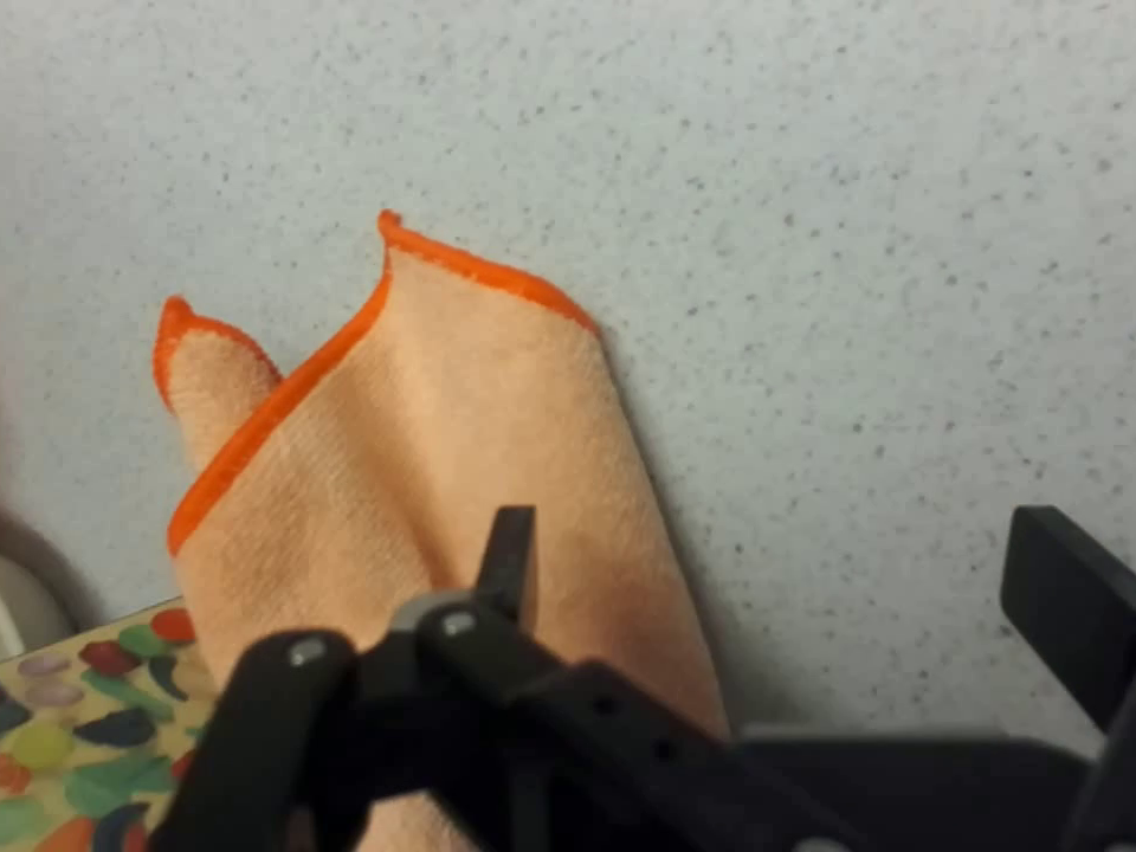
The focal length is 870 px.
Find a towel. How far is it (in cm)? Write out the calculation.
Pixel: (447, 415)
Endpoints: (186, 599), (634, 444)
Apparent span = √((634 − 186)² + (599 − 444)²) = 474 px
Real span ≈ 10.2 cm
Depth = focal length × real span / apparent span = 870 × 10.2 / 474 = 18.7 cm
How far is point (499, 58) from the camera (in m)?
0.21
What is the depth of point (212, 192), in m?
0.26
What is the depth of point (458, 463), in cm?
20.2
